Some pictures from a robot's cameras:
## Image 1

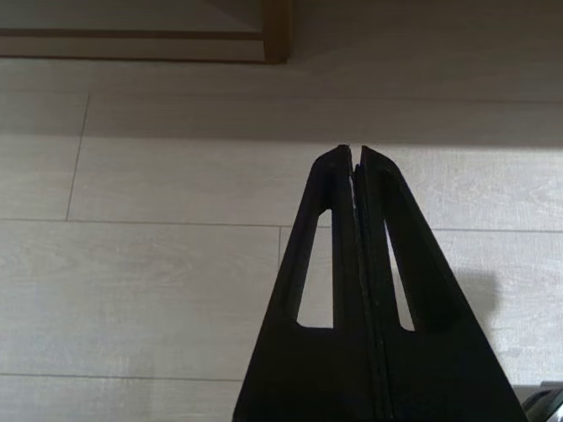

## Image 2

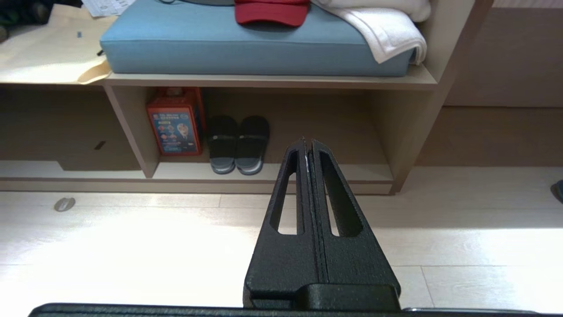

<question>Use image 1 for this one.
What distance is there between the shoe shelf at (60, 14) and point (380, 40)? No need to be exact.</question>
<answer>approx. 46cm</answer>
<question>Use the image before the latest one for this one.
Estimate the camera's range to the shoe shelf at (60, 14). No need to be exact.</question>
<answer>approx. 76cm</answer>
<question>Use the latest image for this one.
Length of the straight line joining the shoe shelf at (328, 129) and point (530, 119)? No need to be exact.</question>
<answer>approx. 96cm</answer>
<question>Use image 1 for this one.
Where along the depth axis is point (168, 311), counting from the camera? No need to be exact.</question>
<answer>approx. 71cm</answer>
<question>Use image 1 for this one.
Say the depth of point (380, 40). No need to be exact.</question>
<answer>approx. 81cm</answer>
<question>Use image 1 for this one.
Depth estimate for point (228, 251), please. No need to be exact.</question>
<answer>approx. 73cm</answer>
